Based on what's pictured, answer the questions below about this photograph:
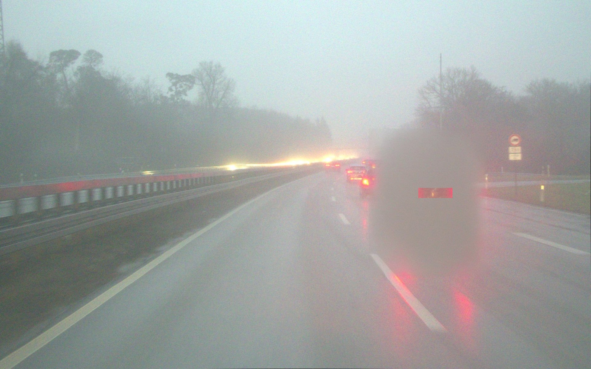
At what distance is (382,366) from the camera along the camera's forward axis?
27.0ft

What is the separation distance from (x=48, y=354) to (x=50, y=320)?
6.34 ft

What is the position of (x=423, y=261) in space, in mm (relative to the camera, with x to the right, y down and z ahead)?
(2640, 1632, 21424)

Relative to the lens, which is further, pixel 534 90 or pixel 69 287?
pixel 534 90

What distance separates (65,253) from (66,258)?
19cm

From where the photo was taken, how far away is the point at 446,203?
21514 millimetres

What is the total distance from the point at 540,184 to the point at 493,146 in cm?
297

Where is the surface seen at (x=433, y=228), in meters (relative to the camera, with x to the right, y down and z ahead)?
(2.85, 0.97, 21.52)

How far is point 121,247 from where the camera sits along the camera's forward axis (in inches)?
705

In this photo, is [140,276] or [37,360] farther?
[140,276]

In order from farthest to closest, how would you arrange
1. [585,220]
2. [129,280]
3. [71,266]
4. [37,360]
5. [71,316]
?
[585,220], [71,266], [129,280], [71,316], [37,360]

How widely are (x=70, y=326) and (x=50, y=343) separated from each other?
0.92 m

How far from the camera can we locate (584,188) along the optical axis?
169 ft

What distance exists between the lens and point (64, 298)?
1202cm

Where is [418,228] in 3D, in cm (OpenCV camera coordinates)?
(255, 97, 2149)

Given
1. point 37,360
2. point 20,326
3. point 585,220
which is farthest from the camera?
point 585,220

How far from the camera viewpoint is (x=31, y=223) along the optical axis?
1495 cm

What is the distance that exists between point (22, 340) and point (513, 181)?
1776 inches

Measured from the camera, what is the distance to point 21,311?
1076 cm

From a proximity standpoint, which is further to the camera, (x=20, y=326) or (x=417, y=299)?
(x=417, y=299)

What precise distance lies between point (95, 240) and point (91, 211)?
3.54 feet

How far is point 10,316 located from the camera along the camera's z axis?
1028cm

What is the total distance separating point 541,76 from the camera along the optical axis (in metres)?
51.7
